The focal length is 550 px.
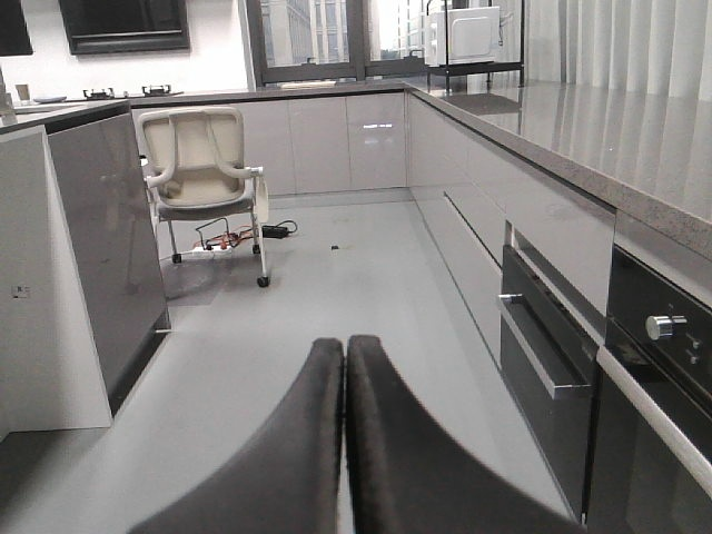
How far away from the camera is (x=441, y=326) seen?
7.030 feet

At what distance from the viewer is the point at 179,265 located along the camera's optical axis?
9.833 ft

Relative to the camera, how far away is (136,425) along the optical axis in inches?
65.87

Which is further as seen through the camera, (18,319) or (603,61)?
(603,61)

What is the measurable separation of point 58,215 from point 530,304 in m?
1.236

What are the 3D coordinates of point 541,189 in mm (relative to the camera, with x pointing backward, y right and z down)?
(-1146, 411, -111)

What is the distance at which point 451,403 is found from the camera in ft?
5.504

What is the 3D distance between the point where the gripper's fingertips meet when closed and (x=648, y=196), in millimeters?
726

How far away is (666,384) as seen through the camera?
73.4 cm

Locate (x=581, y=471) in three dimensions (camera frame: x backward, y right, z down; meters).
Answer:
(-1.070, 0.459, 0.440)

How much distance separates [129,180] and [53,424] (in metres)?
0.831

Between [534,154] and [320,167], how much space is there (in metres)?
2.813

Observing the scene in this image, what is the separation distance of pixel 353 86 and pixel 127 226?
2202 millimetres

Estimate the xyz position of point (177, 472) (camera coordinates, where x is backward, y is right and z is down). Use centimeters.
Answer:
(-146.6, -43.9, 60.7)

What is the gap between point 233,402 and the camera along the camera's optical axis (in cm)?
174.9

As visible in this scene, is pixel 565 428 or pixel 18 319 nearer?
pixel 565 428

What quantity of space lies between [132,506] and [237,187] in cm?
147.2

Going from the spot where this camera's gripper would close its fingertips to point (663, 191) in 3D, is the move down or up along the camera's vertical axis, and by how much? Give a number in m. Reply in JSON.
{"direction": "up", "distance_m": 0.098}

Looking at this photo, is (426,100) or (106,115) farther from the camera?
(426,100)

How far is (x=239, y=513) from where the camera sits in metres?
0.059

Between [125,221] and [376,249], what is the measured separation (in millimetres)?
1452

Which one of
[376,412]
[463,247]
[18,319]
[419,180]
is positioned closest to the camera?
[376,412]

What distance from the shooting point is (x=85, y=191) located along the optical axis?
1.618 metres

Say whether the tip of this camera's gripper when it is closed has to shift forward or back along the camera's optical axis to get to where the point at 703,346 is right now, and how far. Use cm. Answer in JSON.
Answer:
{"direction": "forward", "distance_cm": 52.4}

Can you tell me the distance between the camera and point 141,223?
80.77 inches

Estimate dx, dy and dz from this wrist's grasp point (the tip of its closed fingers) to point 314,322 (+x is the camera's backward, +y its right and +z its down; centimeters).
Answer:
(-212.1, -11.8, 29.2)

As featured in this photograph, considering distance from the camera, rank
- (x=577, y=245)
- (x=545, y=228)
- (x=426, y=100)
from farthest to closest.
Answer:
(x=426, y=100) → (x=545, y=228) → (x=577, y=245)
